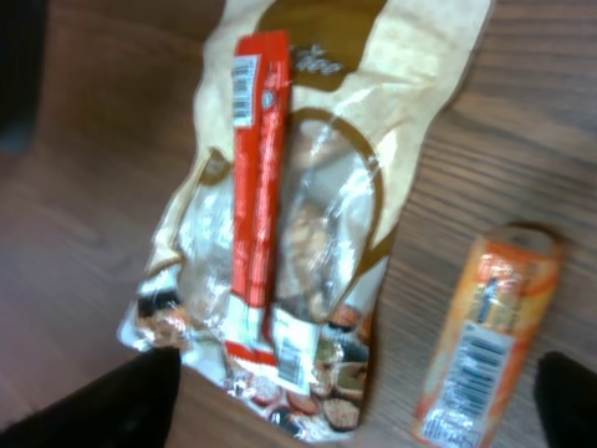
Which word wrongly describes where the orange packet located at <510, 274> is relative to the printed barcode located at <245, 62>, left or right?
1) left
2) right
1) left
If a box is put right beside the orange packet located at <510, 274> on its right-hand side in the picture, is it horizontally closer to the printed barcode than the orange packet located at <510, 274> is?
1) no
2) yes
1) no
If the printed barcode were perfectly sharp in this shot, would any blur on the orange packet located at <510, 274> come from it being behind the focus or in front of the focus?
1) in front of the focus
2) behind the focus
1) in front of the focus
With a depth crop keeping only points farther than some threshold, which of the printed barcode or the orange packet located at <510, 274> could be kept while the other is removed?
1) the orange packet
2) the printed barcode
2) the printed barcode
